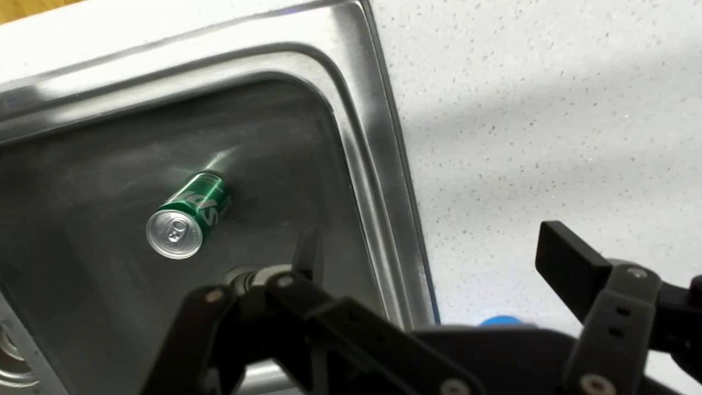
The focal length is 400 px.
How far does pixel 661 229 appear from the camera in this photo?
0.357 meters

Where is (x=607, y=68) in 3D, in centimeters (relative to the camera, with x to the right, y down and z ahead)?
(19.3, -9.9, 30.7)

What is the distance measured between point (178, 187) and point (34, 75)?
179 mm

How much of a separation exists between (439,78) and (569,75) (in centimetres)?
10.0

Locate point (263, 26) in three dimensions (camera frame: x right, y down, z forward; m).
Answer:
(-0.068, -0.129, 0.303)

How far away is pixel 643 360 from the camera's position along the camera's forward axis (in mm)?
80

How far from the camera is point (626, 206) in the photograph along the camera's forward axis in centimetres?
34.7

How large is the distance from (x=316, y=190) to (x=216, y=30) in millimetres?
221

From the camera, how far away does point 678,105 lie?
31.7cm

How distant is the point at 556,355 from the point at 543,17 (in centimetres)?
28.3

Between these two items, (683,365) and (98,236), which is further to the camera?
(98,236)

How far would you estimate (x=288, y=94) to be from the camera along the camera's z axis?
16.70 inches

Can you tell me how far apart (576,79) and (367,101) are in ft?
0.530

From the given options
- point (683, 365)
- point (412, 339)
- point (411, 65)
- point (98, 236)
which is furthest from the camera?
point (98, 236)

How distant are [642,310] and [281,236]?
1.453ft

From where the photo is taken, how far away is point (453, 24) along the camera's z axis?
0.980 ft

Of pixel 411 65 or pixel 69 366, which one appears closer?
pixel 411 65

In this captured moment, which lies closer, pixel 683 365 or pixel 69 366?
pixel 683 365

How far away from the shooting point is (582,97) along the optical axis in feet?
1.032

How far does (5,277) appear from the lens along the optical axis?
0.384 metres

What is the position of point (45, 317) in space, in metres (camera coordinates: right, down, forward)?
(-0.319, 0.124, 0.417)

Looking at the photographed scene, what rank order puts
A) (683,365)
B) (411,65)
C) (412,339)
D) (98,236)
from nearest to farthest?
(412,339) < (683,365) < (411,65) < (98,236)

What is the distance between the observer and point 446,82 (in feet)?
1.018
